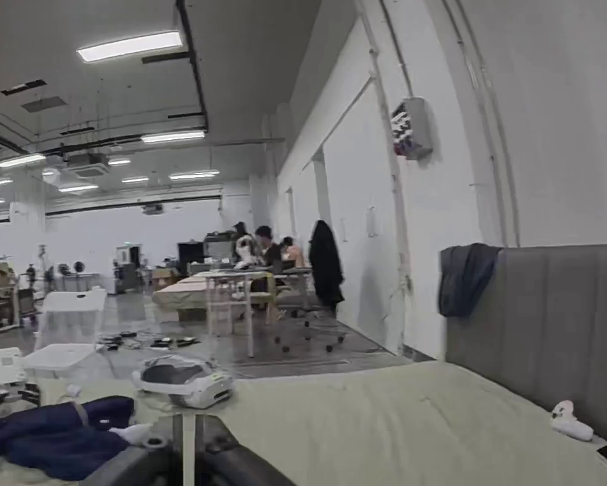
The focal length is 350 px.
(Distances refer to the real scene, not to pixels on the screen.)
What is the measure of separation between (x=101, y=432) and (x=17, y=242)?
6.345 meters

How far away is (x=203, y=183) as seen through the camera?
594.7 centimetres

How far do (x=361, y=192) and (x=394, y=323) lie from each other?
136.2 centimetres

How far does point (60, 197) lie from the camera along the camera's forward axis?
5.319 metres

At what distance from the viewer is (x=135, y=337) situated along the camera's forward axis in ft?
12.405

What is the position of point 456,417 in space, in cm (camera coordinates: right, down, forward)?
(39.1, 38.8, 74.6)

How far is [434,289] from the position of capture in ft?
7.983

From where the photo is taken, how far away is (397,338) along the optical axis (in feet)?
9.702

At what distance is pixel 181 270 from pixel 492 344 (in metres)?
5.464

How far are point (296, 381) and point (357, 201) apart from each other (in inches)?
115.75

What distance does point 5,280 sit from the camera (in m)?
3.804

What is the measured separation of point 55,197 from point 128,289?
2287mm

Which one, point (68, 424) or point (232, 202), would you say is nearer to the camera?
point (68, 424)

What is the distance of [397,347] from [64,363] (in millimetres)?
2541

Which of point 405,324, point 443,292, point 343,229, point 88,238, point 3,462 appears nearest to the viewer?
point 3,462

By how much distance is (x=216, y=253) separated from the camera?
19.274ft

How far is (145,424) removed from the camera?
647 mm

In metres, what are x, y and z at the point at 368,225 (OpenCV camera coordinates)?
(0.661, -0.179, 3.577)

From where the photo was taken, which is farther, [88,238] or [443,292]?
[88,238]

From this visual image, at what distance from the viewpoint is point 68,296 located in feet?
5.683

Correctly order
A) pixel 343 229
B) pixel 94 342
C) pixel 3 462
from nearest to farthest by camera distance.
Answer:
pixel 3 462
pixel 94 342
pixel 343 229

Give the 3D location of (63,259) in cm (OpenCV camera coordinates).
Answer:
(-421.5, 24.0, 523.9)

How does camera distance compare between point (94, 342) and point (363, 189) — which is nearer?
point (94, 342)
